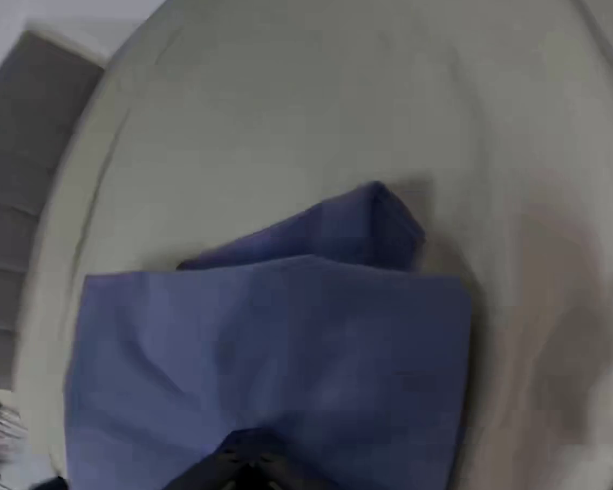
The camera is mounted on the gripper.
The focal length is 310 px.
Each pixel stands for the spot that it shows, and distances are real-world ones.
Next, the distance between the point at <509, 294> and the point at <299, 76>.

15.7 cm

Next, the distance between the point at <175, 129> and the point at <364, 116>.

16.4 cm

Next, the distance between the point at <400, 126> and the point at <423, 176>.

2.8 cm

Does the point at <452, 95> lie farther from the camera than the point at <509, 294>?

Yes

